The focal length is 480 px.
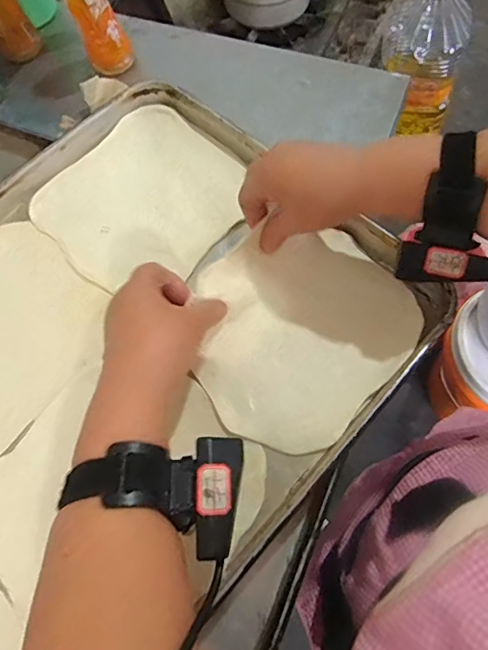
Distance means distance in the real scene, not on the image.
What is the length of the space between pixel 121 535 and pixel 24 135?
1.519 feet

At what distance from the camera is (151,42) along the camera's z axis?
2.683ft

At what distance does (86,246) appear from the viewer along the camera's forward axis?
472 mm

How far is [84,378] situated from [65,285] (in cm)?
9.1

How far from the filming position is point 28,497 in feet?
1.292

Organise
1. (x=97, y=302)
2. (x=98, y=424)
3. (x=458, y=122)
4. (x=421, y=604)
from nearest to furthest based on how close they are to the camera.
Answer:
(x=421, y=604) < (x=98, y=424) < (x=97, y=302) < (x=458, y=122)

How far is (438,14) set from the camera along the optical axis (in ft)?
4.355

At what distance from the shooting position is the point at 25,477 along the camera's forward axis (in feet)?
1.311

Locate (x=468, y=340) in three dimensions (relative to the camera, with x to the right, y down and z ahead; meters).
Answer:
(0.479, 0.033, 0.991)

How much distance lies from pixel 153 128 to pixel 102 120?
0.173ft

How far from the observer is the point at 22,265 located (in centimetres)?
47.1

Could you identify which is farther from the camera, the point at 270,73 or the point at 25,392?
the point at 270,73

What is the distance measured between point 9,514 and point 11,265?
219 millimetres

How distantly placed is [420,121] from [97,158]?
1393 millimetres

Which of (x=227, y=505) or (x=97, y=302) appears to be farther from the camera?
(x=97, y=302)

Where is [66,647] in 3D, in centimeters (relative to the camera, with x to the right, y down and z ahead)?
(-8.1, 14.9, 23.7)

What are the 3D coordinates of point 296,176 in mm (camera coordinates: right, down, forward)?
(39, -109, 349)

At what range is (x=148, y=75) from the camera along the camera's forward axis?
0.825 meters

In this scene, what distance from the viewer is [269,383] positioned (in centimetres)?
40.4

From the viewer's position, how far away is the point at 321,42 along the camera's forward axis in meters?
1.467

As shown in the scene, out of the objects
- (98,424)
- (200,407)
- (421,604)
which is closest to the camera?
(421,604)

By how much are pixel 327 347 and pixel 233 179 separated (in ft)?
0.634
